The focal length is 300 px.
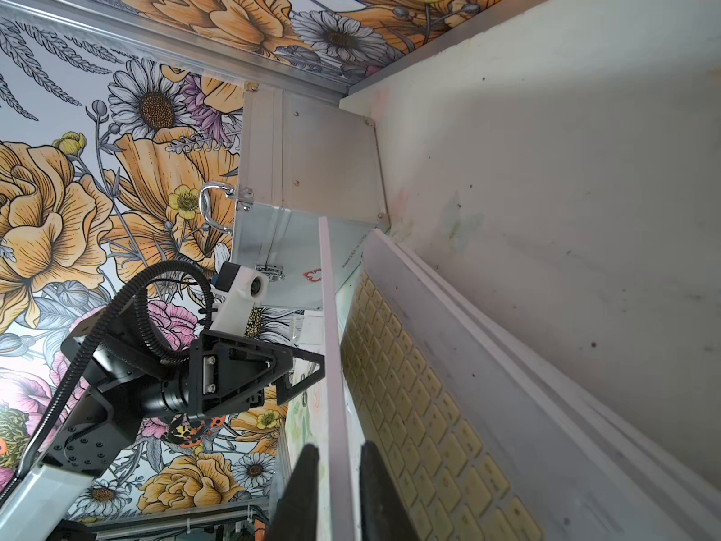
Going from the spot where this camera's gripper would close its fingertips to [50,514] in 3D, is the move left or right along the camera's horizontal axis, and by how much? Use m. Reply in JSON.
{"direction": "left", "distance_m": 0.325}

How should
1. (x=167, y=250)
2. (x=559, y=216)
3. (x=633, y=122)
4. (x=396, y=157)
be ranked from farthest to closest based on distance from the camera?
(x=167, y=250) → (x=396, y=157) → (x=559, y=216) → (x=633, y=122)

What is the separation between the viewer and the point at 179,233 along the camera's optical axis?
56.3cm

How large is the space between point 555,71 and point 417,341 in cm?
16.4

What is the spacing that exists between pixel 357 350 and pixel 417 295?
0.102 meters

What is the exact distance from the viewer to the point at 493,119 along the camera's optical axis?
0.223 meters

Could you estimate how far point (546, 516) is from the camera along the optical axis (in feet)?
0.371

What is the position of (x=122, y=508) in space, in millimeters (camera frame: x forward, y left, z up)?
(696, 600, -559)

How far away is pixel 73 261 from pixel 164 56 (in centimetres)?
36.9

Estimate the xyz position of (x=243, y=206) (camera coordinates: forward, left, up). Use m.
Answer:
(0.283, 0.113, 0.056)

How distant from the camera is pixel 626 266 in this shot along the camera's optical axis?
14.2 centimetres

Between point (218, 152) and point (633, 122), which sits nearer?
point (633, 122)

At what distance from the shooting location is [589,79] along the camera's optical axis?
0.167 meters

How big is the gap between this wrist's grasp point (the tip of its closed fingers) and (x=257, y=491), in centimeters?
95.9

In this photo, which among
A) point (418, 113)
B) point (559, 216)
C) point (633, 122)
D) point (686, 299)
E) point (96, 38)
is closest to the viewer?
point (686, 299)

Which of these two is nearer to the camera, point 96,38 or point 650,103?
point 650,103

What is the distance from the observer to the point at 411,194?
30.9 cm

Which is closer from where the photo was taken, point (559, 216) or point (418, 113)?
point (559, 216)

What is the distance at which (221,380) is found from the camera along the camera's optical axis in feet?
0.815

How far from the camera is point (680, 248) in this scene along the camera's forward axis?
127 millimetres

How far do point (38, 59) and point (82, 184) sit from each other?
166mm

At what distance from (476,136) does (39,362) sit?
32.05 inches

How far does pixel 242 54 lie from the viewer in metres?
0.475

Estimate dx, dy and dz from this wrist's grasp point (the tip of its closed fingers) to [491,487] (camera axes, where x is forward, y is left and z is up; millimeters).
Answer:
(42, -64, -35)

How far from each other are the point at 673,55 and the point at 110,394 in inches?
17.74

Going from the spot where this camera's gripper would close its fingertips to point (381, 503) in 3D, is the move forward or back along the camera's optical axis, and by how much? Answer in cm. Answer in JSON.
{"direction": "back", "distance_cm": 2.5}

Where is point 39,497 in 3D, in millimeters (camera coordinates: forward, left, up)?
(278, 331, -217)
